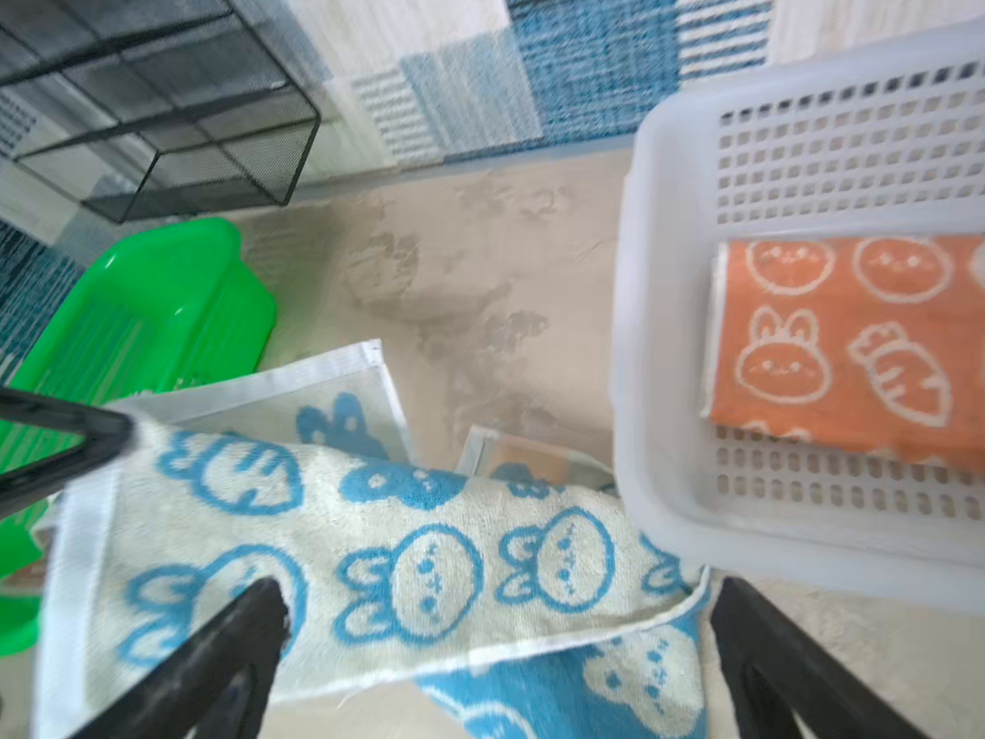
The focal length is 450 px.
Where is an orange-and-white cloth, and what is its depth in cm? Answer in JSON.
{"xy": [951, 350], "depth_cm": 24.9}
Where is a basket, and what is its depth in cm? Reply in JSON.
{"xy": [969, 127], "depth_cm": 25.5}
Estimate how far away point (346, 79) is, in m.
0.49
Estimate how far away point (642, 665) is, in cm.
25.4
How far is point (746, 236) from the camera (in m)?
0.34
